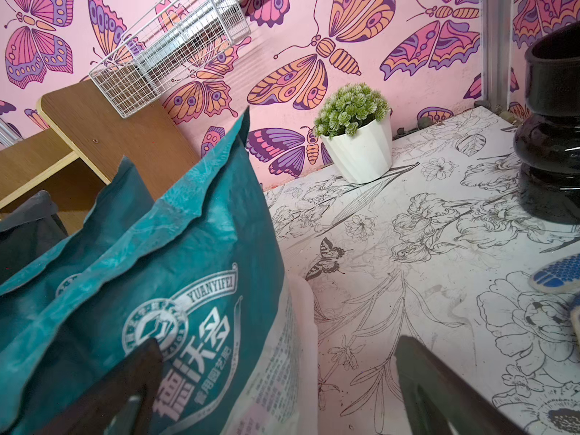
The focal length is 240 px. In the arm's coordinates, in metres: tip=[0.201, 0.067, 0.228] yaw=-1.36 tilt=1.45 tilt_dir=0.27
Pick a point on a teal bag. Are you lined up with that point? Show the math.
Teal bag: at (185, 284)
Where the gripper would land if lowered vertically: below the image
Gap right in the image ≈ -0.029 m
Gap up in the image ≈ 0.017 m
Image right, in the arm's axes = (cos(yaw), sin(yaw)) = (cos(-1.36), sin(-1.36)) = (0.209, -0.978)
Image up, in the arm's axes = (-sin(yaw), cos(yaw)) = (0.978, 0.209)
Move = gap right * image right + gap up * image up = -0.029 * (0.209, -0.978) + 0.017 * (0.978, 0.209) = (0.011, 0.032) m
Target = tip + move = (0.201, 0.067) + (0.011, 0.032) = (0.212, 0.099) m
Distance to move = sqrt(0.011^2 + 0.032^2) = 0.034 m
Lined up (within 0.02 m)? 0.034 >= 0.02, so no
